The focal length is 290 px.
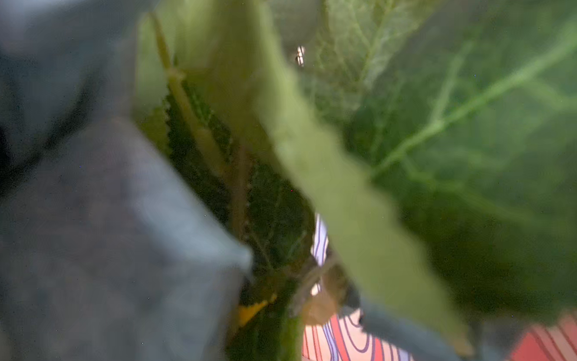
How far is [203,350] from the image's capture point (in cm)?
4.8

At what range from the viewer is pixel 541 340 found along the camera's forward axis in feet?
1.11

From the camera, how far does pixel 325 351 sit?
54.9 cm

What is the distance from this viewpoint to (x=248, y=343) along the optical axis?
0.219 ft
